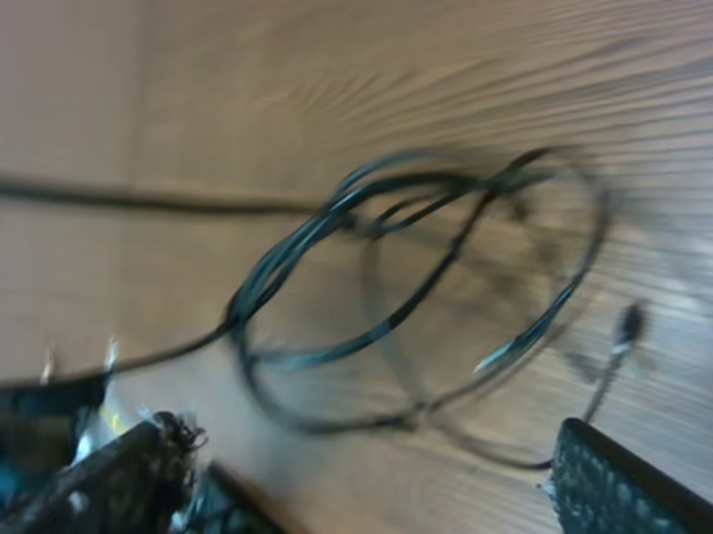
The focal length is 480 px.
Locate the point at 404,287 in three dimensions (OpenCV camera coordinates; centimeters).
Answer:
(4.3, 1.8, 42.5)

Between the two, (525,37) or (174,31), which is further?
(174,31)

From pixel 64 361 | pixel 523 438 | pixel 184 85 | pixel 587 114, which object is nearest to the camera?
pixel 587 114

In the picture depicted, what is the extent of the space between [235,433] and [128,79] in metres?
0.670

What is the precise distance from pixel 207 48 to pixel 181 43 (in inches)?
3.84

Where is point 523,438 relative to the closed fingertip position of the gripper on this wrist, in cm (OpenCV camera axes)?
(11.6, 8.8, 24.4)

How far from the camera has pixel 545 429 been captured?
328mm

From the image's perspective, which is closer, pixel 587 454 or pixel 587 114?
pixel 587 454

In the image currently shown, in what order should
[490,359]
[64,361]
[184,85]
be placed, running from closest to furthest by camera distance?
[490,359]
[184,85]
[64,361]

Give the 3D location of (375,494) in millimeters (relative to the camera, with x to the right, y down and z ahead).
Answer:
(17, 207, 438)

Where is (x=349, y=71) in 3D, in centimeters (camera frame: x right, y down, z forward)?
(-0.6, -20.0, 49.2)

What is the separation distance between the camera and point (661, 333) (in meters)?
0.279

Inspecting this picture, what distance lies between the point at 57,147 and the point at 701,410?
37.35 inches

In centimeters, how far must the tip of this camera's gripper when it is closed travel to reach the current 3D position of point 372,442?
37.2

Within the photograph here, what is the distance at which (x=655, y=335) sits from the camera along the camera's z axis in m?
0.281

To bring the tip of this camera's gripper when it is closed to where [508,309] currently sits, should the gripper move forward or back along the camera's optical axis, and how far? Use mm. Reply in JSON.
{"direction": "forward", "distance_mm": 257}

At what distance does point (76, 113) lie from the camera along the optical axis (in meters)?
0.843

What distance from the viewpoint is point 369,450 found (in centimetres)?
44.7

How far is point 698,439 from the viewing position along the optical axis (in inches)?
10.37

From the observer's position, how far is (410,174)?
0.426 meters

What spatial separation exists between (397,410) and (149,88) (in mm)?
761

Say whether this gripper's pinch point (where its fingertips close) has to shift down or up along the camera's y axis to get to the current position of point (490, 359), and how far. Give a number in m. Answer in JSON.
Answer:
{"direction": "down", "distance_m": 0.036}

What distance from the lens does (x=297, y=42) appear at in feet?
1.835

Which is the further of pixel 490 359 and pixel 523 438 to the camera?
pixel 490 359

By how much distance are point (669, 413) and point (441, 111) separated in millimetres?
277

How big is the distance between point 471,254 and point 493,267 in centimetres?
2.3

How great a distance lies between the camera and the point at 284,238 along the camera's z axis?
559 millimetres
